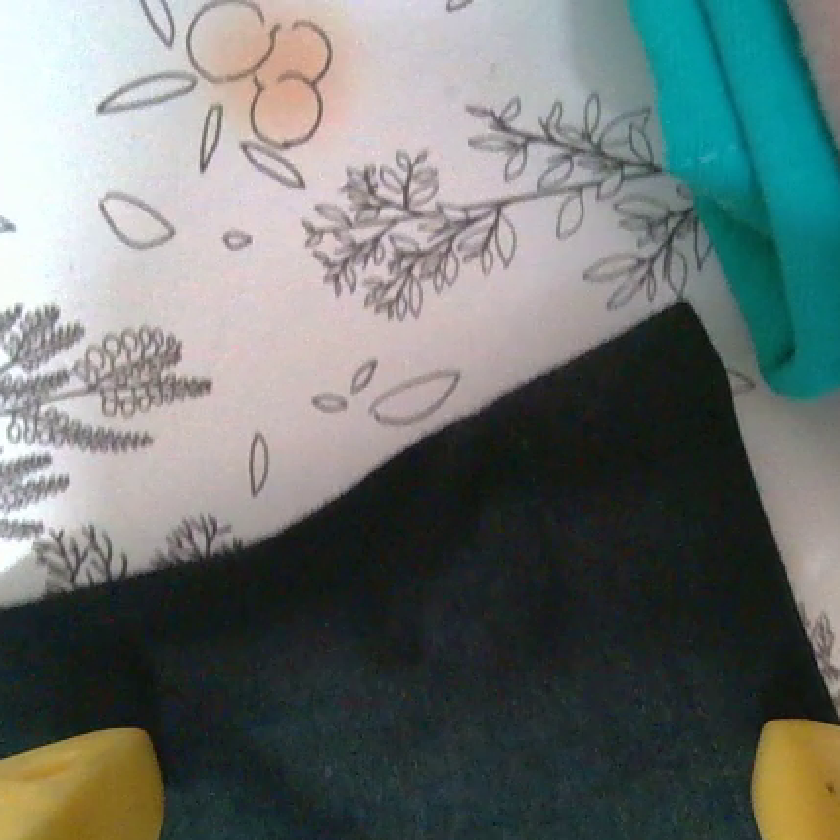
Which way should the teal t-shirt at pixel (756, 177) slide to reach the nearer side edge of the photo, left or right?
right

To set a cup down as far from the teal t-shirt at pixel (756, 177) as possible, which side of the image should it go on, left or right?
left

